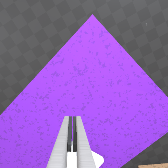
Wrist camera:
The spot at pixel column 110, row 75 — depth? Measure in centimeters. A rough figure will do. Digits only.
21
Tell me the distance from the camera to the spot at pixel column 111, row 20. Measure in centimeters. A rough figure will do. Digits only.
19
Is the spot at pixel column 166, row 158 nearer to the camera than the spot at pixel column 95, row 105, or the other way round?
spot at pixel column 95, row 105
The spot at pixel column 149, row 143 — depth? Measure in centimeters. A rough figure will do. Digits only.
25
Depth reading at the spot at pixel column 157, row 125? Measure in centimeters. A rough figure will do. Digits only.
24
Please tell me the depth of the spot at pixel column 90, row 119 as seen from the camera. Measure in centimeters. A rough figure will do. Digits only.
23
